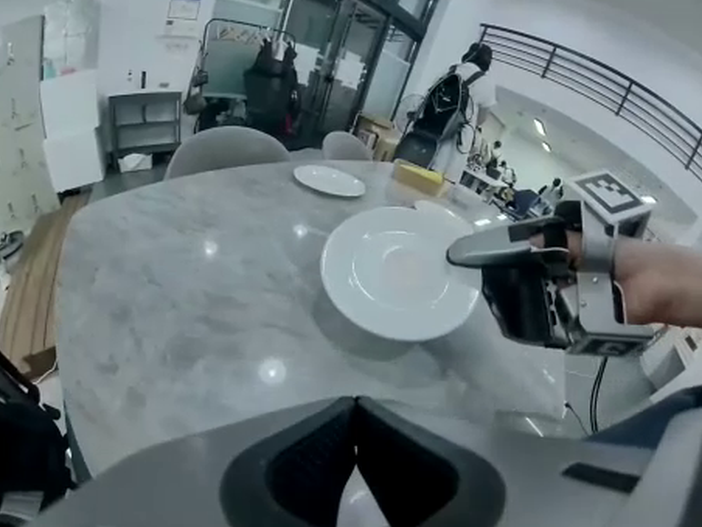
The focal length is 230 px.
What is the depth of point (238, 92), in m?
2.30
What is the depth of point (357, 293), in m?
0.20
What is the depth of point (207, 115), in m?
2.19
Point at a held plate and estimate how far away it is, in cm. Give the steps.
Pixel: (399, 271)
Endpoints: (323, 287), (451, 266)
Size in pixels = sqrt((451 - 323)^2 + (287 - 266)^2) = 130 px
Real size ≈ 12.3 cm
Distance from the camera = focal length * real size / size in pixels = 230 * 12.3 / 130 = 21.8 cm
